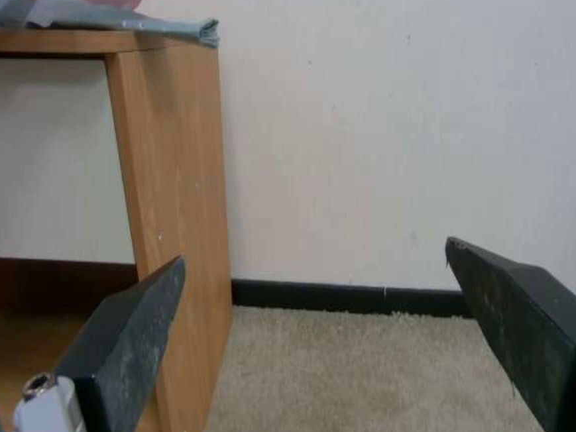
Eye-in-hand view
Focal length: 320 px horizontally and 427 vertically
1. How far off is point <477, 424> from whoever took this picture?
I'd say 53.8 centimeters.
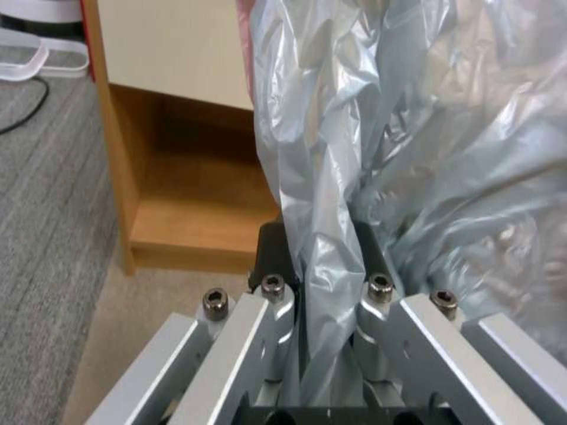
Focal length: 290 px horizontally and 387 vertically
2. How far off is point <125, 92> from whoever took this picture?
I'd say 38.3 centimeters.
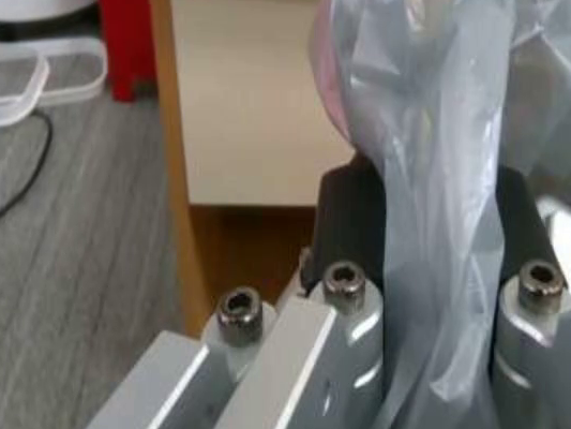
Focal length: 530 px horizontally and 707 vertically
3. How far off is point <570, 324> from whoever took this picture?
I'd say 7.7 centimeters.
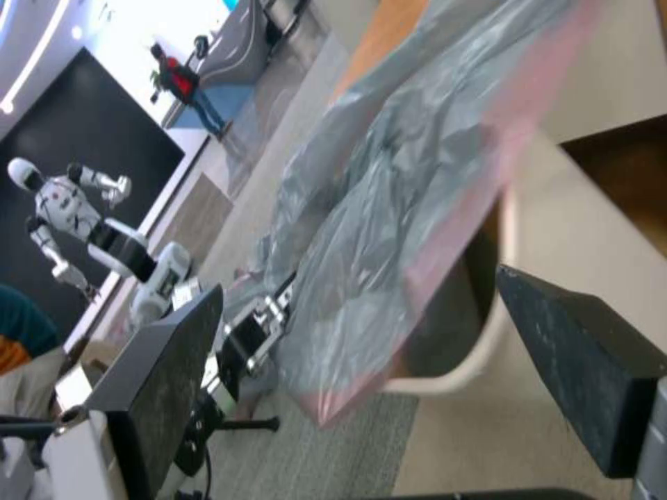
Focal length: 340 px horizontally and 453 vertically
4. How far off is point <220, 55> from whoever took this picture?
I'd say 416.5 centimeters.
